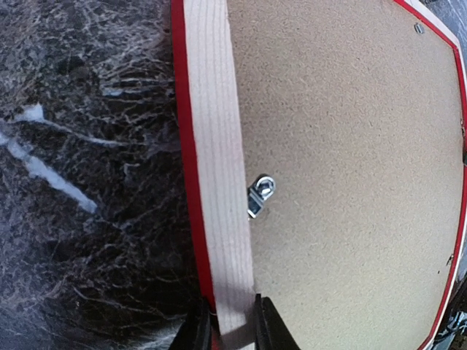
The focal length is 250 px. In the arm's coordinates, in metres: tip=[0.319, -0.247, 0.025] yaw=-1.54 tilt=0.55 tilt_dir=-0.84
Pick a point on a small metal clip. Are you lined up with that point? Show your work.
Small metal clip: at (261, 189)
Spot straight below the gripper: (233, 308)
Gap right in the picture ~ 0.014 m
Gap up in the picture ~ 0.049 m
Picture right, in the arm's axes = (cos(yaw), sin(yaw)) = (cos(-1.54), sin(-1.54)) = (0.031, -1.000)
Picture up, in the arm's axes = (-sin(yaw), cos(yaw)) = (1.000, 0.031)
Move = gap right * picture right + gap up * picture up = 0.014 * (0.031, -1.000) + 0.049 * (1.000, 0.031) = (0.049, -0.012) m
New position = tip + move = (0.319, -0.247) + (0.049, -0.012) = (0.368, -0.259) m
Distance to move = sqrt(0.049**2 + (-0.012)**2) = 0.050 m
Lined up (within 0.02 m)? 0.050 >= 0.02, so no
